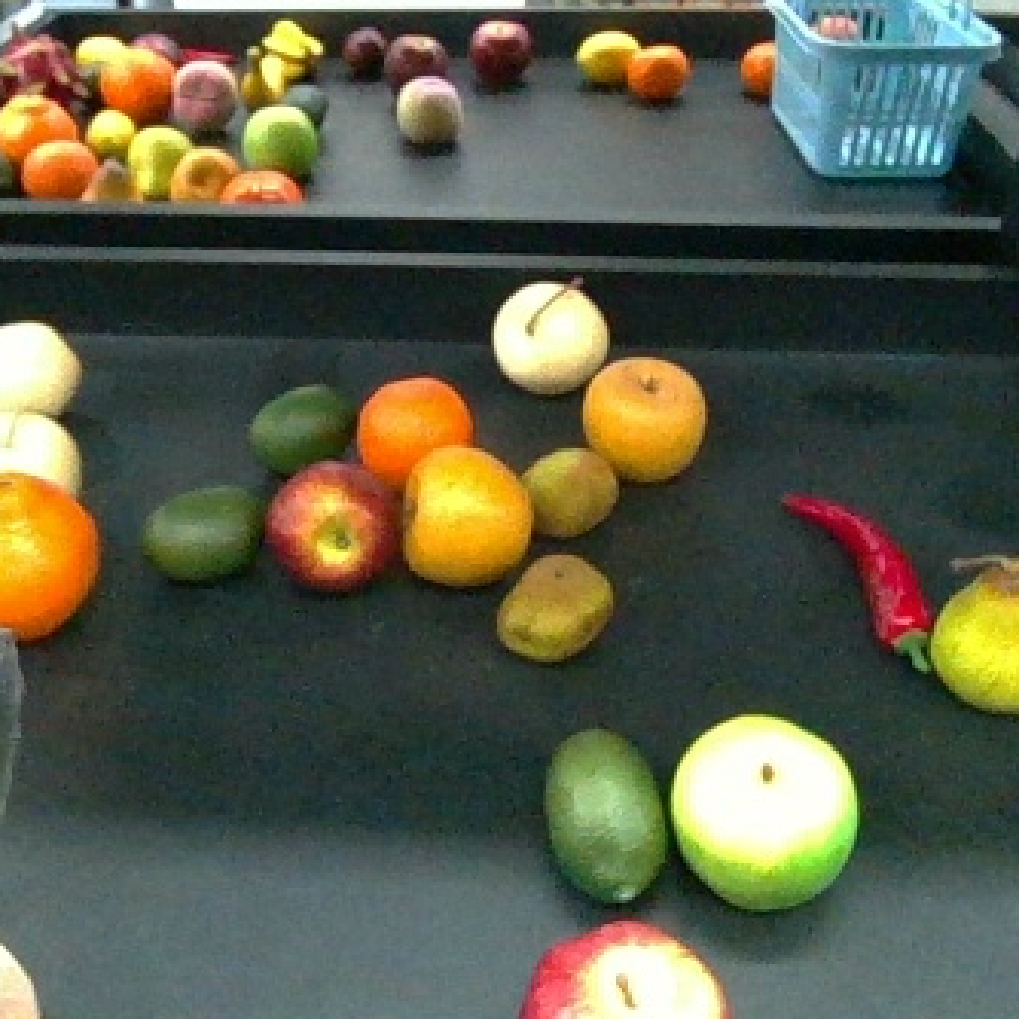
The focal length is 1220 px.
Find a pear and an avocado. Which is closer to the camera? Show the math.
Pear: pixel (1005, 639), depth ≈ 64.2 cm
Avocado: pixel (605, 813), depth ≈ 56.1 cm
Depths: 56.1 < 64.2
Answer: avocado
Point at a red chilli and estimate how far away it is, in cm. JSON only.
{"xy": [861, 559], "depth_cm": 76.1}
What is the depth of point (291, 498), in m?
0.755
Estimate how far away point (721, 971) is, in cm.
53.1
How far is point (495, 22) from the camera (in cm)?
170.0
